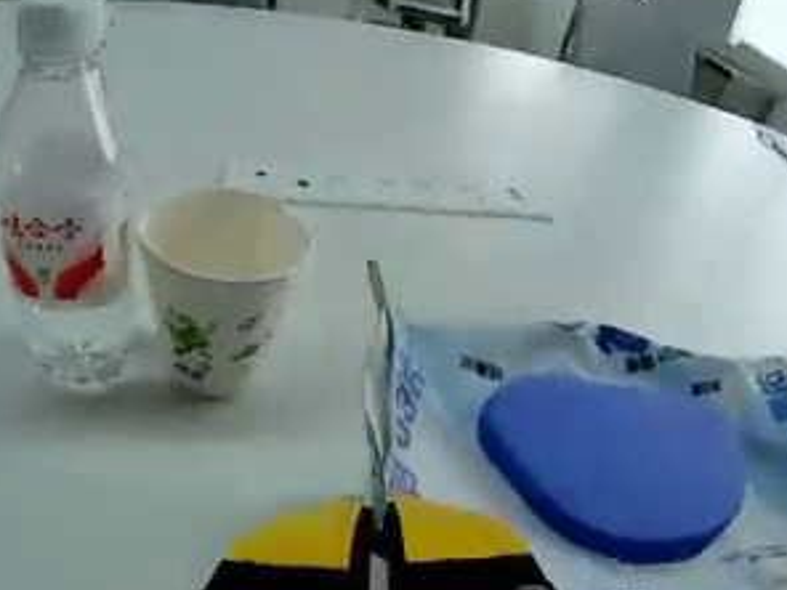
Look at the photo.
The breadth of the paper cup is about 6 cm.
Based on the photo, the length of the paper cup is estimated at 9 cm.
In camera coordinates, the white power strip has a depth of 47 cm.
